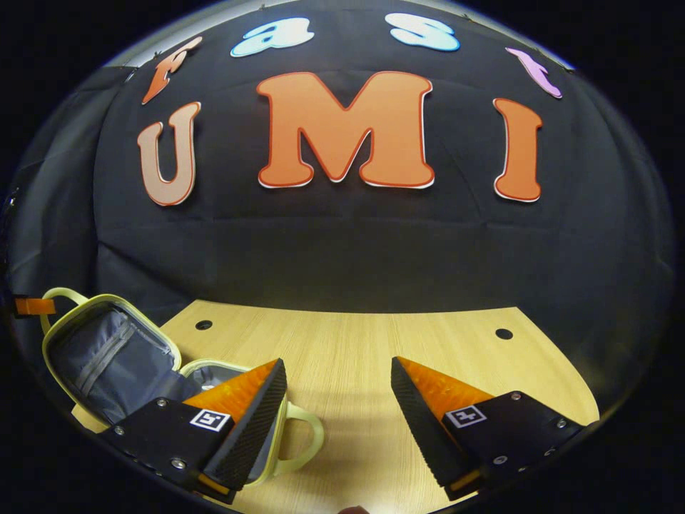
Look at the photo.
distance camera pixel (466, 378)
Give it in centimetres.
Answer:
Around 35.1 cm
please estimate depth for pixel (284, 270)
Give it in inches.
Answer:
Around 21.3 in
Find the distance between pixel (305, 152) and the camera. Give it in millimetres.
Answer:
Around 399 mm
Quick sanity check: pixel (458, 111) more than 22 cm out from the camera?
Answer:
Yes
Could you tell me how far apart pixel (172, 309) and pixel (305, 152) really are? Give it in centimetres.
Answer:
Around 64.2 cm
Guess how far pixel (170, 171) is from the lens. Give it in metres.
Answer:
Around 0.415 m
